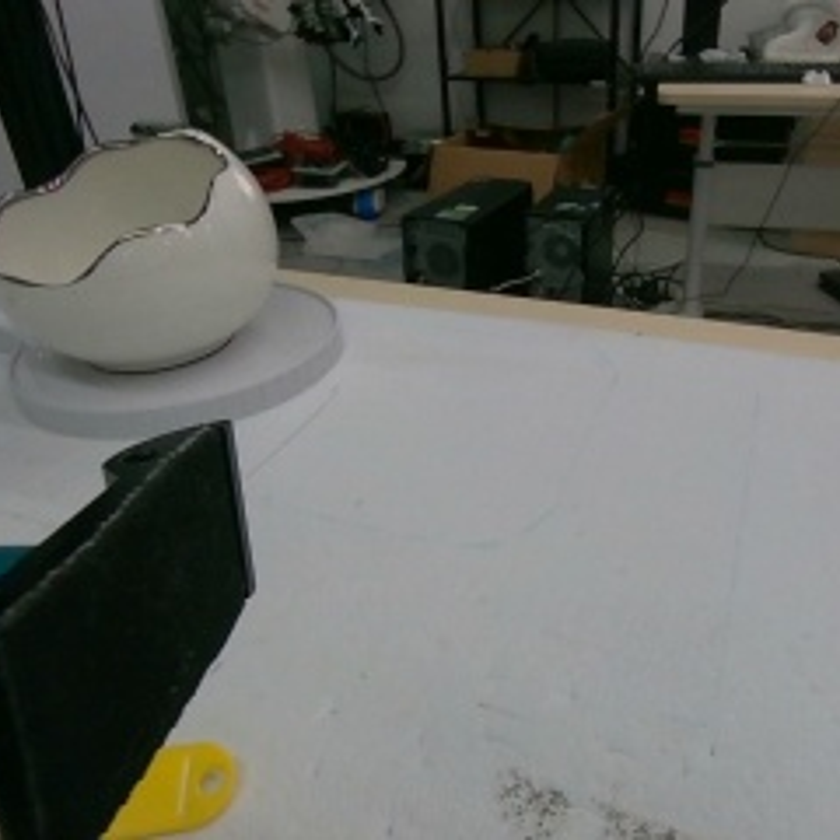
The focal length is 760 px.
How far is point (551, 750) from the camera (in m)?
0.207
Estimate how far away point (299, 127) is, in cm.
297.3
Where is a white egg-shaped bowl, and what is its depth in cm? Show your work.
Location: (131, 250)
Edges: (2, 301), (268, 213)
Span in pixels = sqrt((268 - 2)^2 + (301 - 213)^2) = 280 px
Real span: about 12.4 cm
Distance = focal length * real span / span in pixels = 760 * 12.4 / 280 = 33.7 cm
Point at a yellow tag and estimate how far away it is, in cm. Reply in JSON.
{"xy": [183, 796], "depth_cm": 19.3}
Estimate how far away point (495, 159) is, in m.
2.463
